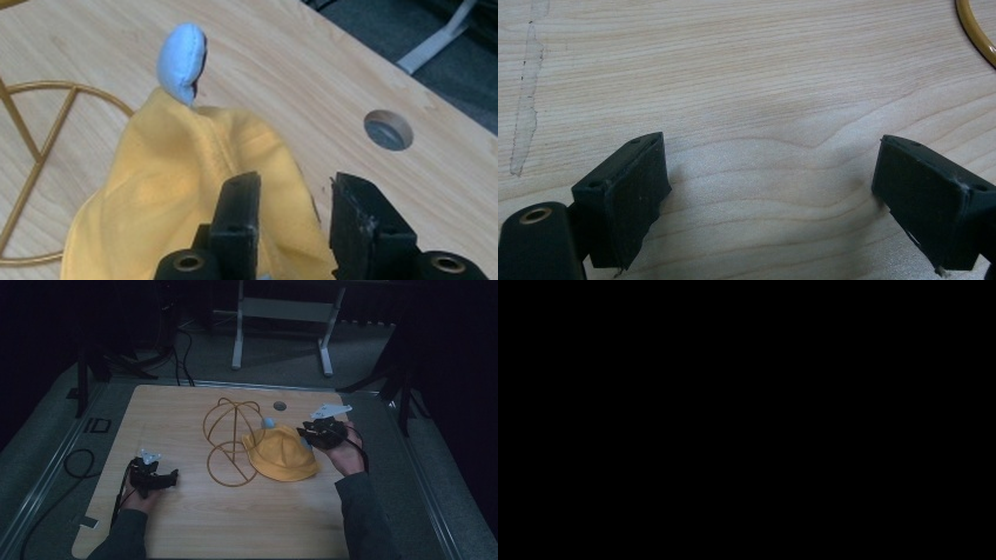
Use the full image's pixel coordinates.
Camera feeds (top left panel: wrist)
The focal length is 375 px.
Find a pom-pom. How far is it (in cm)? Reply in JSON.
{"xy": [180, 60], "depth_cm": 15.0}
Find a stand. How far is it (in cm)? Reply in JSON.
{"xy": [37, 176], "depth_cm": 27.2}
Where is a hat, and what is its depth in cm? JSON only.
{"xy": [162, 215], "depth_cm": 18.3}
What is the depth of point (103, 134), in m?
0.301
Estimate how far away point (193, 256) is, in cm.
7.1
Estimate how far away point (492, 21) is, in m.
1.620
